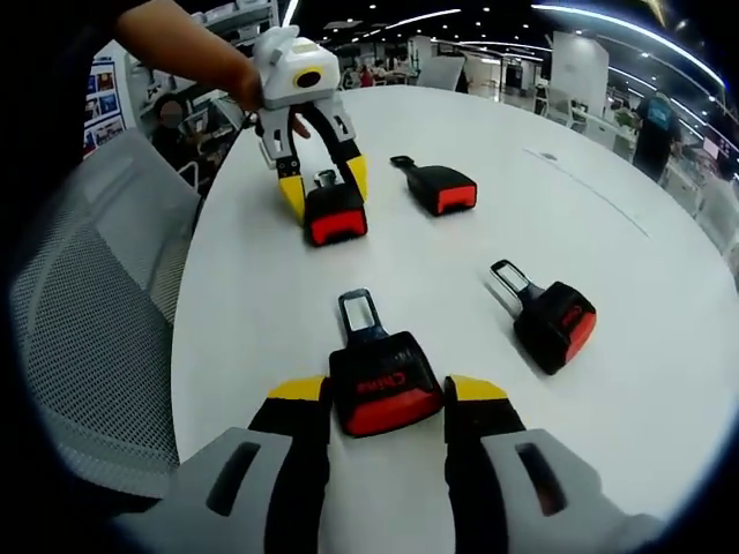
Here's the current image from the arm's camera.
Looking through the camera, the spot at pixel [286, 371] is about 0.130 m away.
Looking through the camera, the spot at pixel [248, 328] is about 0.151 m away.
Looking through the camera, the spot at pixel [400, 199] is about 0.250 m away.
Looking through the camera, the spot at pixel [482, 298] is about 0.157 m away.
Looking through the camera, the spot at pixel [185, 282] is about 0.188 m away.
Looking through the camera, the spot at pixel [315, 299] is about 0.166 m away.
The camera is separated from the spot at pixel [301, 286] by 0.175 m.
